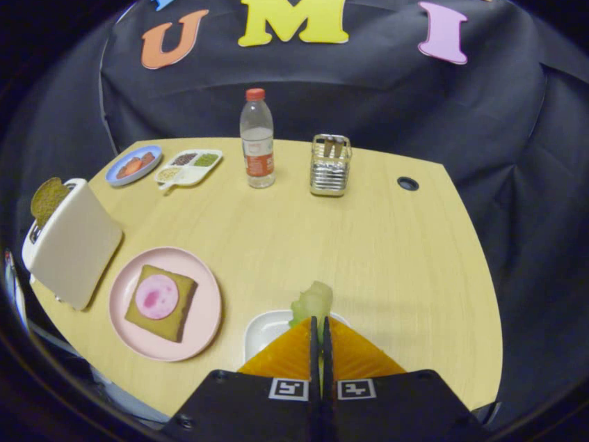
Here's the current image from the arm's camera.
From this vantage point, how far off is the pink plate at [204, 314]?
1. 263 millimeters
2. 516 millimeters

1. 263 millimeters

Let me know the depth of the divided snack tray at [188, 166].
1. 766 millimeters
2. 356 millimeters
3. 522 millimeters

3. 522 millimeters

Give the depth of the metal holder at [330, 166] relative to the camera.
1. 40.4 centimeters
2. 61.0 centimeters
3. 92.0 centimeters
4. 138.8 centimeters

1. 40.4 centimeters

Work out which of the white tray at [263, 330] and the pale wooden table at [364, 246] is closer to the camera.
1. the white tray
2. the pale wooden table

1. the white tray

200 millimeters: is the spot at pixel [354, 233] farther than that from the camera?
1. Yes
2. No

1. Yes

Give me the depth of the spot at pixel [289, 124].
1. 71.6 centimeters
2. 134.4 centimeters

1. 71.6 centimeters

